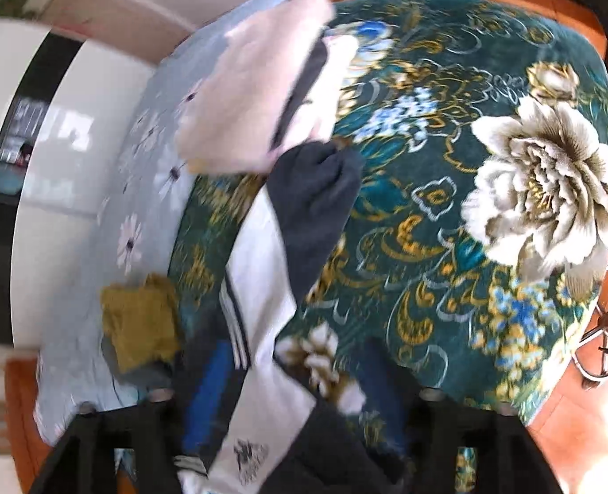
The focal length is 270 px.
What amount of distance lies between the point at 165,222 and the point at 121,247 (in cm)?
32.6

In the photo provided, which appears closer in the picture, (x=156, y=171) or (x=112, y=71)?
(x=156, y=171)

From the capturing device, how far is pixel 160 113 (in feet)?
2.562

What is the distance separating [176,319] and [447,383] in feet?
1.737

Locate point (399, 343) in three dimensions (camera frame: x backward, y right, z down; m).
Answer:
(-0.298, 0.116, 0.114)

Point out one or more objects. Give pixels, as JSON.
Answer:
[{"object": "pink folded cloth", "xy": [250, 96]}]

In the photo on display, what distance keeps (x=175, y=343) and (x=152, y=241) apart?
27.0 centimetres

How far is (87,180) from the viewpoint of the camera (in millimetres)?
1183

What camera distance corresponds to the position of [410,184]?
0.313 meters

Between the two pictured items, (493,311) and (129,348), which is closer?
(493,311)

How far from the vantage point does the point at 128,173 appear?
86.4 cm

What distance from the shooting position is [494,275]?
0.796ft

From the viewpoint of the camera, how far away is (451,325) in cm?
26.5

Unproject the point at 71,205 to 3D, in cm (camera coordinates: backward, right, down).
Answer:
(-116.1, -136.7, -28.1)

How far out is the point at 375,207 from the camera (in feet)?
1.108

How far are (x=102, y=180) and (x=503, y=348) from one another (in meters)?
1.824

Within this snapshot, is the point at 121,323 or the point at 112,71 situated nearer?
the point at 121,323

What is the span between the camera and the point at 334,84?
1.110ft
